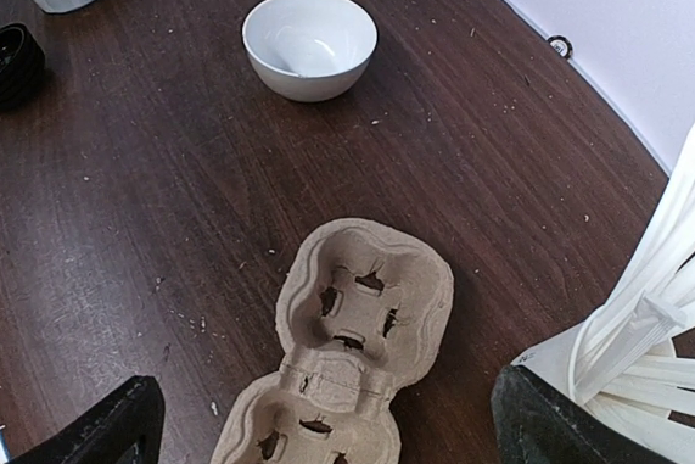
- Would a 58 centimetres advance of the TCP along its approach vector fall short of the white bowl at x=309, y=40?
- No
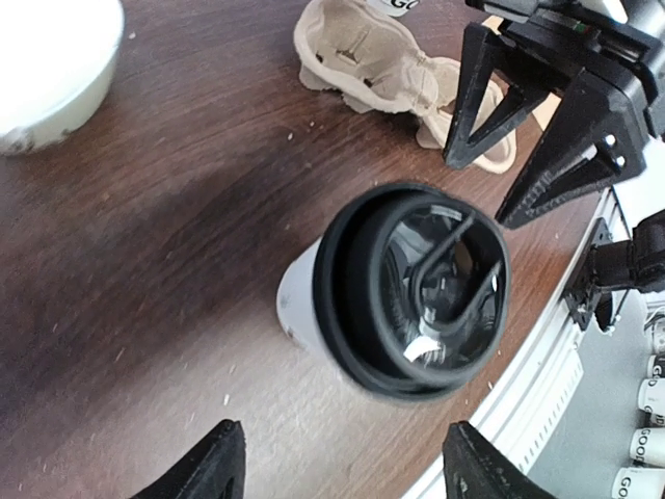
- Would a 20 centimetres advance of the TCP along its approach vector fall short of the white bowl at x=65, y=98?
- No
